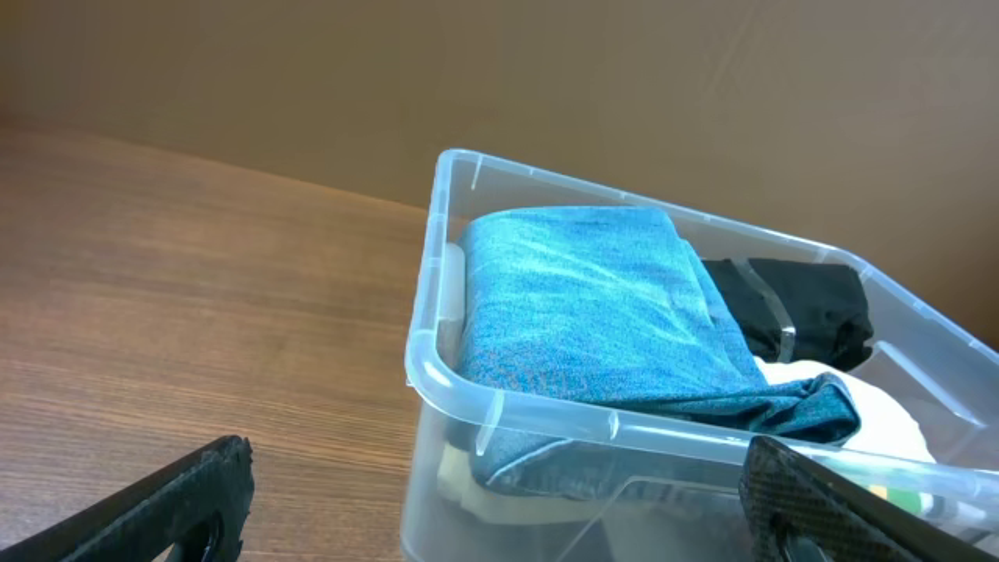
left shift needed to align gripper with the blue garment near 601,327? Answer yes or no.

no

teleop check: sideways distance from claw to the white garment near 890,436 (cm)?

24.2 cm right, roughly.

tool tip to the container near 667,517, distance please
I need it in cm.

Around 16.5 cm to the container.

how far do I still have to push forward to be even with the black garment near 817,289
I need it in cm.

The black garment near 817,289 is 28.1 cm ahead.

How far must the jaws travel forward to reach the level of the blue garment near 601,327 (cm)?

Around 15.3 cm forward.

Please report the left/right offset of the black garment near 817,289 from the gripper. I need it in cm.

That's 24.7 cm right.

If the gripper moves 8.3 cm in the direction it points, is it still short of the white garment near 890,436, or not? Answer yes or no.

yes

